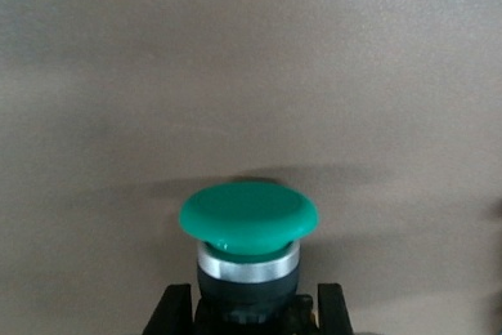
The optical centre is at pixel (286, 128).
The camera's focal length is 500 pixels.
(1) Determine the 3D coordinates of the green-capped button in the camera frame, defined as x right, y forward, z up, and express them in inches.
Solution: -0.4, 5.2, -0.9
